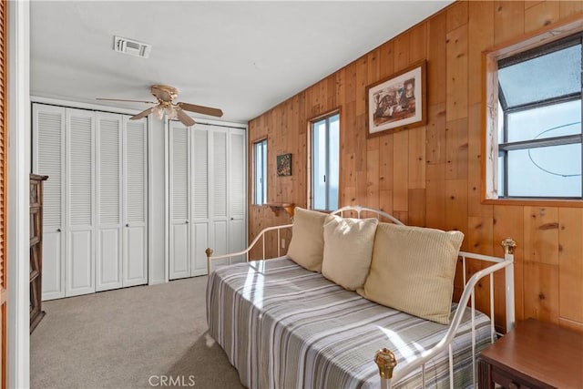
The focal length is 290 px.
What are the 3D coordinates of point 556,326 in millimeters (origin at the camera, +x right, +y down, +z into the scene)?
(1258, 628, 1398)

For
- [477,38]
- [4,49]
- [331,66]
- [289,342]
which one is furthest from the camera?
[331,66]

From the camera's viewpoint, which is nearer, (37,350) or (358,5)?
(358,5)

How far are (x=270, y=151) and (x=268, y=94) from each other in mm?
835

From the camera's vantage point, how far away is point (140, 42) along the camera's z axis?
2.23 metres

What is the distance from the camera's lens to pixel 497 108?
1.72 metres

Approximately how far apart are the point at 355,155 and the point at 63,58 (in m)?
2.62

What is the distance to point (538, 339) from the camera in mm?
1284

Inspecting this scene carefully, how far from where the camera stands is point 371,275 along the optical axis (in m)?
1.85

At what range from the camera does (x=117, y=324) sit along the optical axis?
108 inches

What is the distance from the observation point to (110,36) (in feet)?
7.06

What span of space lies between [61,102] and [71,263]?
6.32ft

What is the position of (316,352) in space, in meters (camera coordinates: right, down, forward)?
(0.11, 0.68, 1.27)

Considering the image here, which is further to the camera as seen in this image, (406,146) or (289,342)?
(406,146)

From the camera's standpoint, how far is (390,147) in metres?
2.25

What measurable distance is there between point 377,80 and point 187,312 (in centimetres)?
284

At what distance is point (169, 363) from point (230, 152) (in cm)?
309

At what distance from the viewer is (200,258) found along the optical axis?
4375mm

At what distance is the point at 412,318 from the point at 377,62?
6.20 ft

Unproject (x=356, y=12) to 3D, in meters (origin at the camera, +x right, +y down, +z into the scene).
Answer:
(0.42, -1.18, 1.90)

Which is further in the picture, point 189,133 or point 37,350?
point 189,133

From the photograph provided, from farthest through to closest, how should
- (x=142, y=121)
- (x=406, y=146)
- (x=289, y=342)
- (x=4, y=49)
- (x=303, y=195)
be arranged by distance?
(x=142, y=121)
(x=303, y=195)
(x=406, y=146)
(x=289, y=342)
(x=4, y=49)

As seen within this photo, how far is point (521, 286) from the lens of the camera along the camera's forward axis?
1.54 m
